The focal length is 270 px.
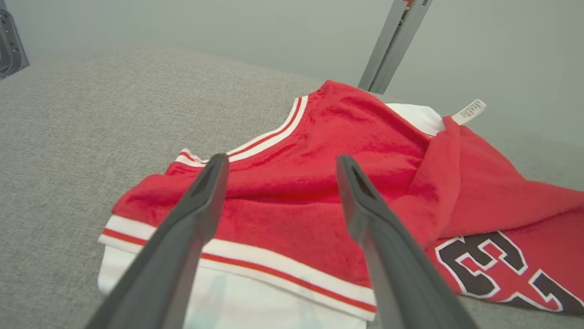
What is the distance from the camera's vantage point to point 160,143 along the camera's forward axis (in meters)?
0.224

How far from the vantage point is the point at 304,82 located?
382 millimetres

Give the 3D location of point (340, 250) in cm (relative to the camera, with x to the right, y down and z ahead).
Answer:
(2.9, 5.2, 16.8)

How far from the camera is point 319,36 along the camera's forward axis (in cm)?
64.1

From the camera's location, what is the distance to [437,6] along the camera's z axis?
58.5cm

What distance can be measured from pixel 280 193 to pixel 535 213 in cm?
21.4

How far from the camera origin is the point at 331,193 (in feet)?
0.684

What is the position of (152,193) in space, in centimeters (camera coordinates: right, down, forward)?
(-8.5, 1.8, 15.8)

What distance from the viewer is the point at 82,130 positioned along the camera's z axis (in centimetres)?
21.6

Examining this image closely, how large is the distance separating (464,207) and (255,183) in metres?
0.169

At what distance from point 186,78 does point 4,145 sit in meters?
0.185

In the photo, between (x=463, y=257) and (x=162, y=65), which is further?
(x=162, y=65)

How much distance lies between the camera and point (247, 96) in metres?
0.310

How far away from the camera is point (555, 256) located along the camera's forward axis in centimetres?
22.8

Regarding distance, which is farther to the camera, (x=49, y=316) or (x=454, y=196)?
(x=454, y=196)

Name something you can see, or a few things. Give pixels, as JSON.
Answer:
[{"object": "jersey", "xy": [307, 202]}]

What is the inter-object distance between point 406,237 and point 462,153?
22.6cm
